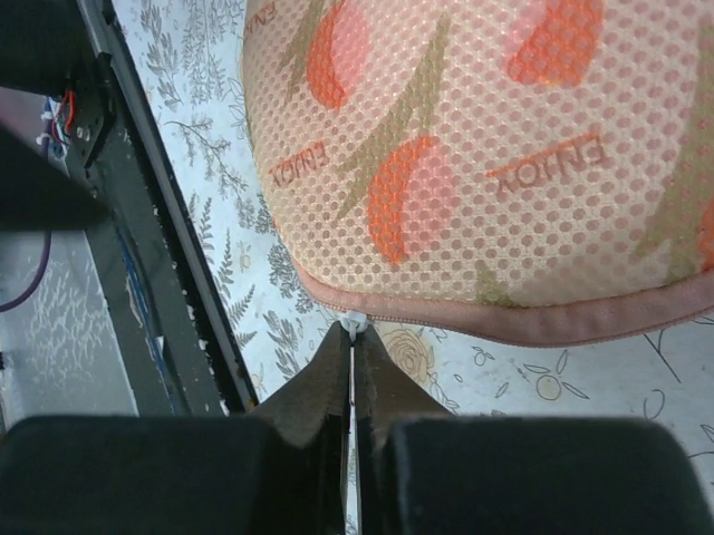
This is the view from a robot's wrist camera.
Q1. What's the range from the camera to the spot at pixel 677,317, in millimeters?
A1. Maybe 92mm.

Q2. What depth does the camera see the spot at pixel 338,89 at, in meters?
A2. Looks like 0.122m.

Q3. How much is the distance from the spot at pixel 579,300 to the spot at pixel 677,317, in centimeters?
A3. Best guess: 1.8cm.

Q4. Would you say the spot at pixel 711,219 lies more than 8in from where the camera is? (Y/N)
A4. N

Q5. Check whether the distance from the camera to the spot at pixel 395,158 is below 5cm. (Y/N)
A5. N

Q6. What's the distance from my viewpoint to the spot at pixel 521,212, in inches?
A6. Approximately 3.9in.

